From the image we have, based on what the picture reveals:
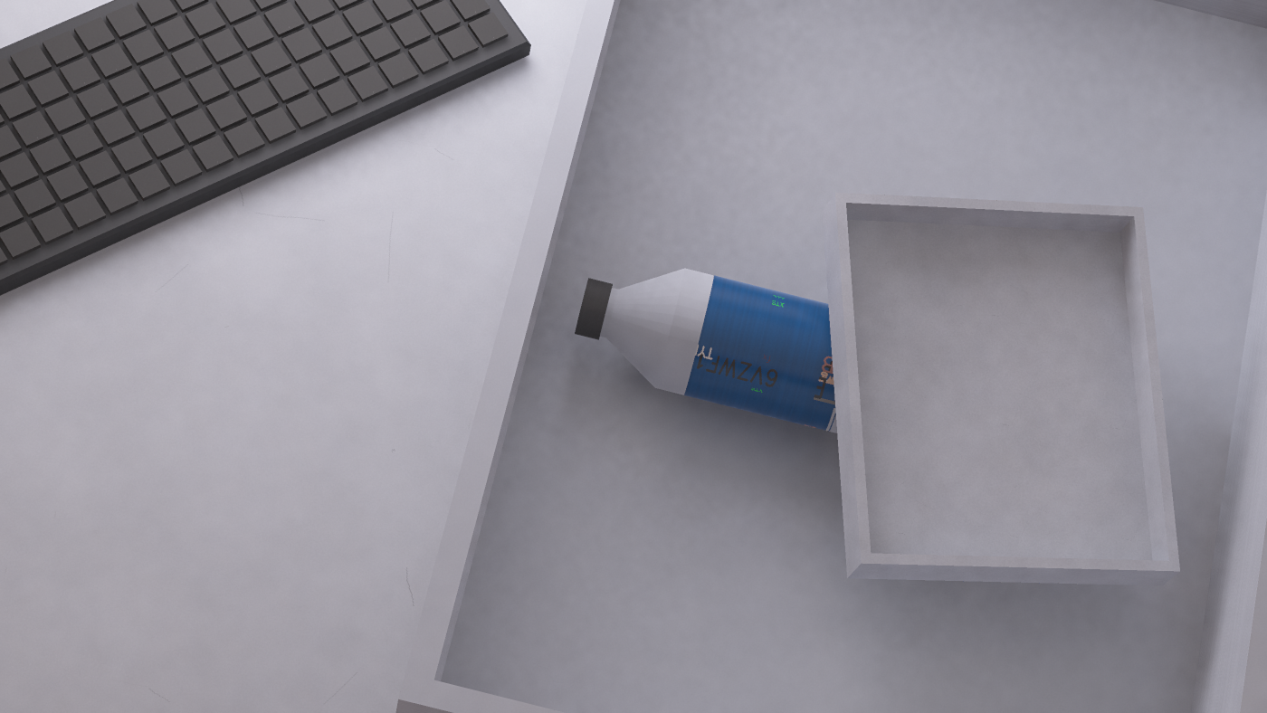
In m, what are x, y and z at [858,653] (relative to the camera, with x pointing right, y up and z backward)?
(0.114, -0.151, -1.849)

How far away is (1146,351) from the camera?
1872 mm

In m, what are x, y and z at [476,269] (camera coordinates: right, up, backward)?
(-0.083, 0.046, -1.935)

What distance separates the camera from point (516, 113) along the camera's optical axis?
6.518ft

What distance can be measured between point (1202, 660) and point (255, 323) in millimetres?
518

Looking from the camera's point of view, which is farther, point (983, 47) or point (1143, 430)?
point (983, 47)

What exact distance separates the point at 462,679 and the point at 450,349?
190 mm

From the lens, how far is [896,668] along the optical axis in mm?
1848

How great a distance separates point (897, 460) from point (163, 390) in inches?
14.87

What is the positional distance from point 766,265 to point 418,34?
22.8 centimetres

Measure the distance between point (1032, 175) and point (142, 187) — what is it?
48.5cm

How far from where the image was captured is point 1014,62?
6.700ft

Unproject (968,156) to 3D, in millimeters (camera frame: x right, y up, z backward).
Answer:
(184, 110, -2007)

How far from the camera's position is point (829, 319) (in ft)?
6.137

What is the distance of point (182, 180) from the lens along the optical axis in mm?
1919

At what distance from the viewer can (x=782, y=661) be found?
184.2 cm

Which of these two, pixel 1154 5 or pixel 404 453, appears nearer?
pixel 404 453

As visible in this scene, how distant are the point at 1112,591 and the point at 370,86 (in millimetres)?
478

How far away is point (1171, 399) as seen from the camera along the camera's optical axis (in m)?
1.947

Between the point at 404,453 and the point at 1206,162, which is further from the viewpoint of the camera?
the point at 1206,162

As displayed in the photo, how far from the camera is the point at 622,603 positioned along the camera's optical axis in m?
1.846
